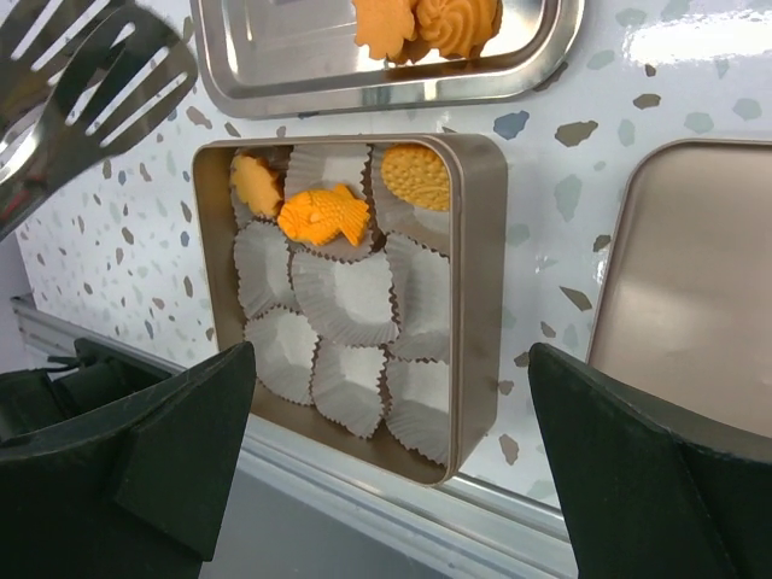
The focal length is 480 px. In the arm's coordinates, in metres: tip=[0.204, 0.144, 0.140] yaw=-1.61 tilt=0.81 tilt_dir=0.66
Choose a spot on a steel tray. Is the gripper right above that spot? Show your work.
Steel tray: at (274, 57)
Going straight down, the gripper lands at: (530, 273)
Gap right in the picture ~ -0.177 m
Gap up in the picture ~ 0.122 m
Picture right, in the arm's axes = (cos(yaw), sin(yaw)) = (cos(-1.61), sin(-1.61)) = (-0.039, -0.999)
Picture up, in the arm's axes = (-sin(yaw), cos(yaw)) = (0.999, -0.039)
Move = gap right * picture right + gap up * picture up = -0.177 * (-0.039, -0.999) + 0.122 * (0.999, -0.039) = (0.129, 0.172) m
New position = tip + move = (0.204, 0.144) + (0.129, 0.172) = (0.333, 0.316) m
Distance to move = sqrt(0.129**2 + 0.172**2) = 0.215 m
Lined up (within 0.02 m)? 0.215 >= 0.02, so no
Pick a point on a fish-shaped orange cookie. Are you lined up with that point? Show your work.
Fish-shaped orange cookie: at (320, 214)
Going straight down, the gripper lands at: (530, 273)
Gap right in the picture ~ -0.121 m
Gap up in the picture ~ 0.026 m
Picture right, in the arm's axes = (cos(yaw), sin(yaw)) = (cos(-1.61), sin(-1.61)) = (-0.039, -0.999)
Picture up, in the arm's axes = (-sin(yaw), cos(yaw)) = (0.999, -0.039)
Move = gap right * picture right + gap up * picture up = -0.121 * (-0.039, -0.999) + 0.026 * (0.999, -0.039) = (0.031, 0.120) m
New position = tip + move = (0.204, 0.144) + (0.031, 0.120) = (0.235, 0.264) m
Distance to move = sqrt(0.031**2 + 0.120**2) = 0.124 m
Lined up (within 0.02 m)? 0.124 >= 0.02, so no
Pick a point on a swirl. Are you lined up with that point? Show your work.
Swirl: at (454, 24)
Going straight down, the gripper lands at: (530, 273)
Gap right in the picture ~ -0.041 m
Gap up in the picture ~ 0.120 m
Picture right, in the arm's axes = (cos(yaw), sin(yaw)) = (cos(-1.61), sin(-1.61)) = (-0.039, -0.999)
Picture up, in the arm's axes = (-sin(yaw), cos(yaw)) = (0.999, -0.039)
Move = gap right * picture right + gap up * picture up = -0.041 * (-0.039, -0.999) + 0.120 * (0.999, -0.039) = (0.121, 0.036) m
New position = tip + move = (0.204, 0.144) + (0.121, 0.036) = (0.325, 0.180) m
Distance to move = sqrt(0.121**2 + 0.036**2) = 0.126 m
Lined up (within 0.02 m)? 0.126 >= 0.02, so no
